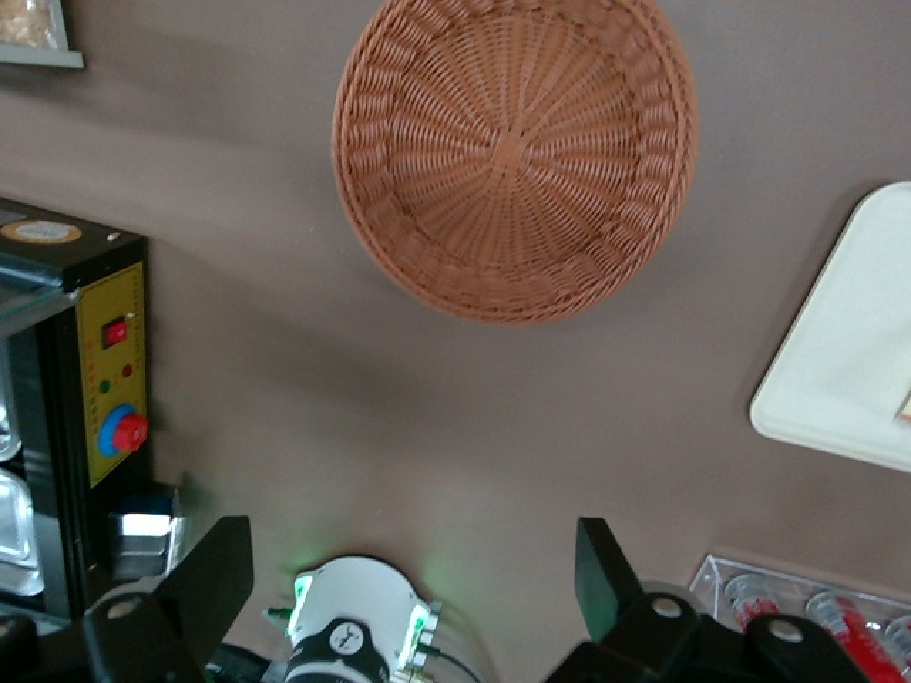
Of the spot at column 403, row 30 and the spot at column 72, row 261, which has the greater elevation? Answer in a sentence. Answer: The one that's higher is the spot at column 72, row 261.
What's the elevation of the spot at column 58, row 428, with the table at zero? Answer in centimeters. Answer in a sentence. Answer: The spot at column 58, row 428 is 12.6 centimeters above the table.
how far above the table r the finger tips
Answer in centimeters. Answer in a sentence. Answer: The fingertips are 40.1 centimeters off the table.
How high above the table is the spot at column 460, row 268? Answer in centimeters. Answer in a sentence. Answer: Relative to the table, the height of the spot at column 460, row 268 is 1.9 centimeters.
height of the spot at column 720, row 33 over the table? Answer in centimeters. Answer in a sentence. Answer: The spot at column 720, row 33 is 0.0 centimeters above the table.
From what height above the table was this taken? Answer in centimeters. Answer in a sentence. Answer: The camera is 52.4 centimeters above the table.
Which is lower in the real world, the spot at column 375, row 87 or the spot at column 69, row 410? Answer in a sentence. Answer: The one that's lower is the spot at column 375, row 87.
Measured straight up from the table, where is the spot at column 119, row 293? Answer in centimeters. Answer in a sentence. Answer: Relative to the table, the height of the spot at column 119, row 293 is 5.2 centimeters.
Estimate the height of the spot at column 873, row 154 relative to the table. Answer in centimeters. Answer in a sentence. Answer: The spot at column 873, row 154 is 0.0 centimeters above the table.
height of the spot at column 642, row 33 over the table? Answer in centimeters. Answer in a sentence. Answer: Measured up from the table, the spot at column 642, row 33 is at 4.7 centimeters.
